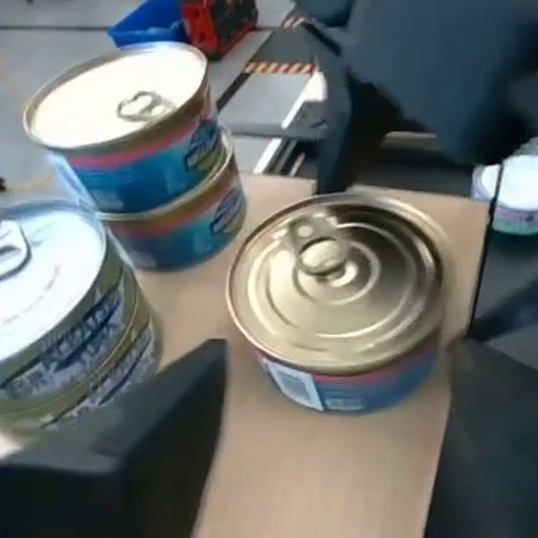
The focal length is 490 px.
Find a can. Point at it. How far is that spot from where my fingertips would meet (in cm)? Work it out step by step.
Where the fingertips would meet: pixel (341, 358), depth ≈ 11.0 cm
Can: pixel (338, 277), depth ≈ 17.7 cm
Forward = object depth - fingertip depth = 17.7 - 11.0 = 6.7 cm
Right of the fingertips ≈ 0.5 cm
Down from the fingertips ≈ -1.8 cm
Total distance = √(forward² + right² + down²) = √(6.7² + 0.5² + (-1.8)²) = 7.0 cm
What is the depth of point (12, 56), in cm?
315.4
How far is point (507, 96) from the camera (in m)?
0.091
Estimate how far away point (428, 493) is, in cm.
16.7
